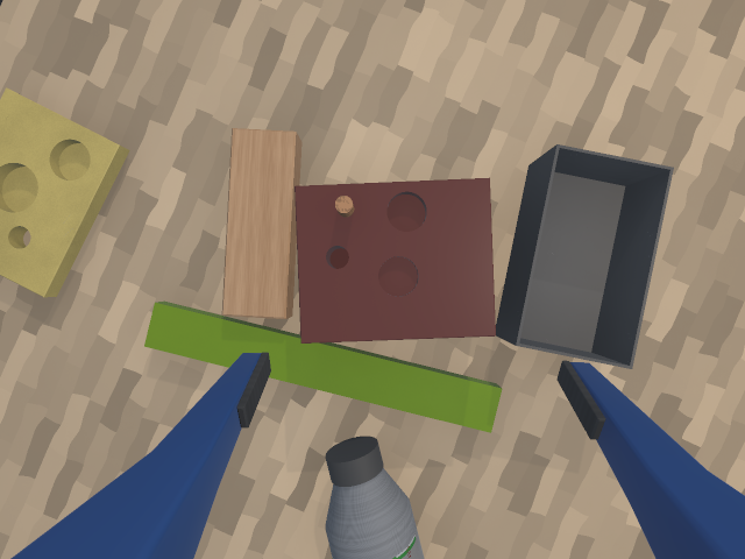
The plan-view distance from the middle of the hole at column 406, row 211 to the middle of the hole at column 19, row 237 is 22.7 cm.
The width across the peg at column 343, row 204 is 0.8 cm.
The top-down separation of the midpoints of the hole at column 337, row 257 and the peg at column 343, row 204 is 2.4 cm.
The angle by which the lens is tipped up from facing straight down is 1 deg.
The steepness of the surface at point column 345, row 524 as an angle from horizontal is 37 deg.
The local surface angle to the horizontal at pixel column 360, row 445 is 90 deg.
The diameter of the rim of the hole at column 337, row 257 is 1.2 cm.
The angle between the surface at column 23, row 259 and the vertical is 90 deg.
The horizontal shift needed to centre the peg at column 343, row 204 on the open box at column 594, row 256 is 12.9 cm.
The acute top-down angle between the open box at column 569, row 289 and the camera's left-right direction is 79 deg.
